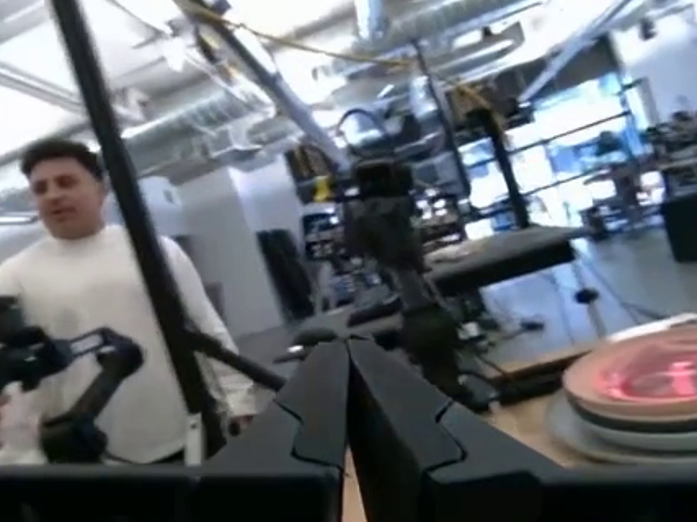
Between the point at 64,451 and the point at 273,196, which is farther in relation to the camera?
the point at 273,196

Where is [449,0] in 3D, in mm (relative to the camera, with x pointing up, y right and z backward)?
(2270, 871, -4681)

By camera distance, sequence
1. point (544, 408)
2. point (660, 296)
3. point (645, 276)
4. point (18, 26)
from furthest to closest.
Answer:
1. point (645, 276)
2. point (660, 296)
3. point (18, 26)
4. point (544, 408)

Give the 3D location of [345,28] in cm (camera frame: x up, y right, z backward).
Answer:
(204.6, -3.8, -465.3)

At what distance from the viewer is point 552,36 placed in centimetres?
550.3

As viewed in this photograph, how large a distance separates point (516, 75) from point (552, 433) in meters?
5.60

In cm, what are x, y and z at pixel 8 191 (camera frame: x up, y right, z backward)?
(63.9, -312.5, -457.5)

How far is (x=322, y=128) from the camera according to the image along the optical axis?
17.082ft

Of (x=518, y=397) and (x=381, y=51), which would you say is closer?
(x=518, y=397)

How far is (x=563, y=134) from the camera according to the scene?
18.109ft

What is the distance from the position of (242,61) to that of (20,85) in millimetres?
1658

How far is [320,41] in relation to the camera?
15.324ft

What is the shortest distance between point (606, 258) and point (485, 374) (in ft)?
16.80

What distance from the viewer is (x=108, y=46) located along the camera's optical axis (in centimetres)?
379.6

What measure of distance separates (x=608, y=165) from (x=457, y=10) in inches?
84.01

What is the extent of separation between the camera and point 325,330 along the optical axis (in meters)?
1.30

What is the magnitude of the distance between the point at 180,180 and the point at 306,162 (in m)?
1.30

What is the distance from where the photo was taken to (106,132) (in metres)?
0.74

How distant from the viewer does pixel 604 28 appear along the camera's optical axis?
18.190 ft

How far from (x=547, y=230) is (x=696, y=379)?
91.0 cm

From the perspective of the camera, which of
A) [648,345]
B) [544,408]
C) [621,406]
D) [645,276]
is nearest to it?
[621,406]

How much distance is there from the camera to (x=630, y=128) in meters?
5.42

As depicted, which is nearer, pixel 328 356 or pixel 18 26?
pixel 328 356
